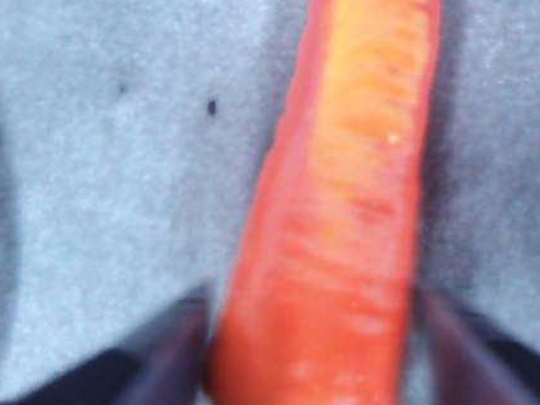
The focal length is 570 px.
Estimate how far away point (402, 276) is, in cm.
11.6
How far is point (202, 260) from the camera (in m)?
0.150
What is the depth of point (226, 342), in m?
0.113
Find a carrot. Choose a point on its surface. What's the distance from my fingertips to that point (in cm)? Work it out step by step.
Where the fingertips would meet: pixel (318, 295), depth ≈ 13.4 cm
Carrot: pixel (313, 325), depth ≈ 10.6 cm
Forward = object depth − fingertip depth = 10.6 − 13.4 = -2.8 cm
Right of the fingertips ≈ -0.1 cm
Down from the fingertips ≈ 0.0 cm
Straight-line distance = √(forward² + right² + down²) = √((-2.8)² + (-0.1)² + 0.0²) = 2.8 cm
